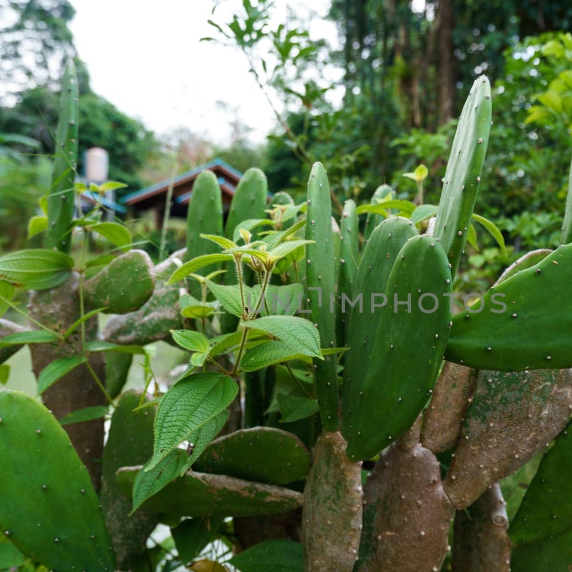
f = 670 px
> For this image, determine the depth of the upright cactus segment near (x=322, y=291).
60.7 cm
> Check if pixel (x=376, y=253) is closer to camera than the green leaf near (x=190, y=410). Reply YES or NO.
NO
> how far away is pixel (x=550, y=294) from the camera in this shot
54.5 cm
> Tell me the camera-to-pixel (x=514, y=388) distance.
65.6 cm
